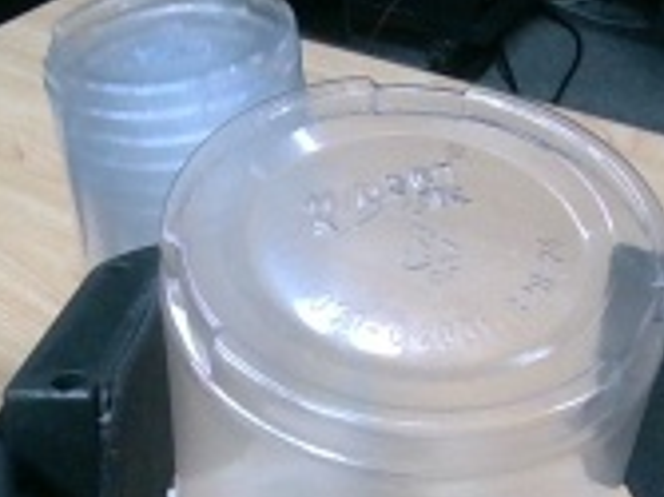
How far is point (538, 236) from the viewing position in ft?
0.292

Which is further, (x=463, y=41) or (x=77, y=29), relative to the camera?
(x=463, y=41)

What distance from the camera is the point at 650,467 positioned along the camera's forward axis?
0.312 feet

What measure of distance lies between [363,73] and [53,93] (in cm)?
39.3

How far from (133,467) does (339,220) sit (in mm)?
32

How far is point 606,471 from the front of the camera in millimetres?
88

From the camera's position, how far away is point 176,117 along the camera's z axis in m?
0.159

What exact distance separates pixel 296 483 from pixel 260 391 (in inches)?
0.40

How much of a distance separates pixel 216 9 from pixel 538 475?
4.79 inches

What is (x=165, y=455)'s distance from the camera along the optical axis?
3.57 inches

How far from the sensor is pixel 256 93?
6.48 inches

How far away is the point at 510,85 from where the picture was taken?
1743 millimetres

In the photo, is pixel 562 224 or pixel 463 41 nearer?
pixel 562 224

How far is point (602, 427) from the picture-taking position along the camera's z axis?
0.082m

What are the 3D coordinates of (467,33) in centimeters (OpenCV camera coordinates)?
(25.7, -40.9, 167.2)

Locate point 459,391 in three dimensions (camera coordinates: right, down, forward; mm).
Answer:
(11, 13, 76)

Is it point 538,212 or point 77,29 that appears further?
point 77,29

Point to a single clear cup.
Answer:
(403,455)
